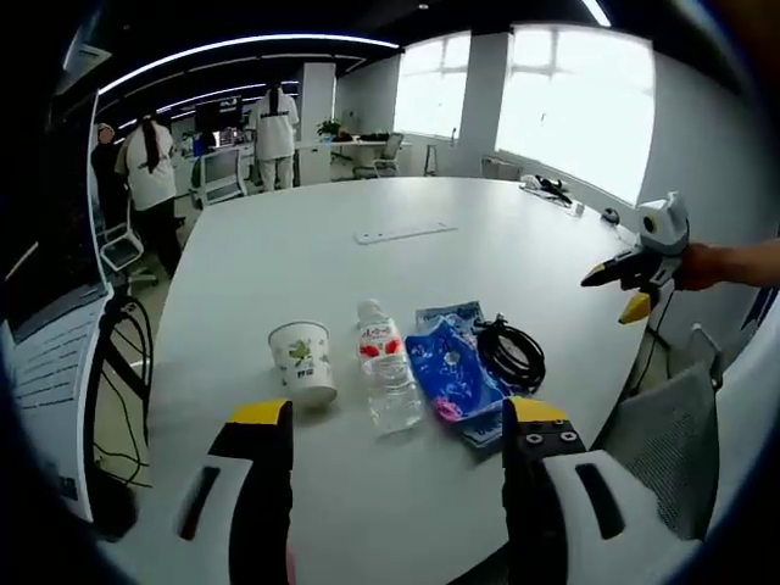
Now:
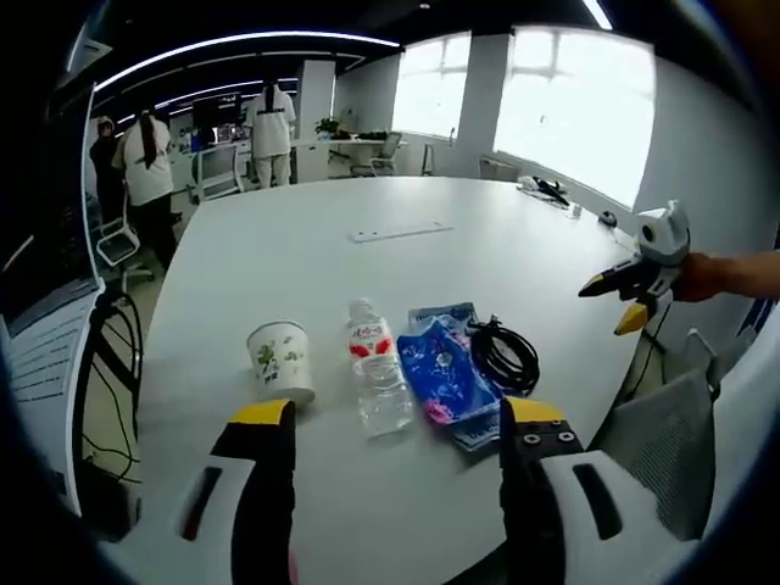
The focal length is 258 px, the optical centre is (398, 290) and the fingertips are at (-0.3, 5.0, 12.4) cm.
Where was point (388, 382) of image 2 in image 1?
[398, 381]
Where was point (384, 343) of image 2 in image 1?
[393, 343]
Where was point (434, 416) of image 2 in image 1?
[443, 413]
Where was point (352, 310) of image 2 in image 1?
[361, 311]
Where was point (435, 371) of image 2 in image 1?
[443, 369]
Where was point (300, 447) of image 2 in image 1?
[301, 446]
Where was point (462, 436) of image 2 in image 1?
[471, 433]
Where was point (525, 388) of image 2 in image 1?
[532, 385]
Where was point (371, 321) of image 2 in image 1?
[379, 321]
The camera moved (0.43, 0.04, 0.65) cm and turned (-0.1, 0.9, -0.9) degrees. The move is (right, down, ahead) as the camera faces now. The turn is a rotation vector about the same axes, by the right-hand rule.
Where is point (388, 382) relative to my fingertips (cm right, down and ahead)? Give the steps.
In image 1: (398, 381)
Lens distortion: small
Corrected for the turn = (398, 381) rotated by (0.1, -0.9, 0.9) degrees = (393, 380)
Disparity in x = 393 − 388 = 5 px, too small to triangulate
Depth ≈ 23.4 cm
Right of the camera ≈ -0.9 cm
Down from the camera ≈ 8.7 cm
Offset = (right, down, depth) − fingertips = (-0.9, 8.7, 23.4) − (-0.3, 5.0, 12.4) = (-0.6, 3.7, 11.0) cm
If I closed now, would that point be between the fingertips? no
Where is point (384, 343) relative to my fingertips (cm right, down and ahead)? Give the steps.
In image 1: (393, 343)
Lens distortion: small
Corrected for the turn = (393, 343) rotated by (0.1, -0.9, 0.9) degrees = (388, 342)
Disparity in x = 388 − 384 = 4 px, too small to triangulate
Depth ≈ 26.7 cm
Right of the camera = (x − centre x) × depth ÷ focal length = (384 − 398) × 26.7 ÷ 258 = -1.4 cm
Down from the camera = (y − centre y) × depth ÷ focal length = (343 − 290) × 26.7 ÷ 258 = 5.5 cm
Offset = (right, down, depth) − fingertips = (-1.4, 5.5, 26.7) − (-0.3, 5.0, 12.4) = (-1.1, 0.5, 14.3) cm
If I closed now, would that point be between the fingertips? no
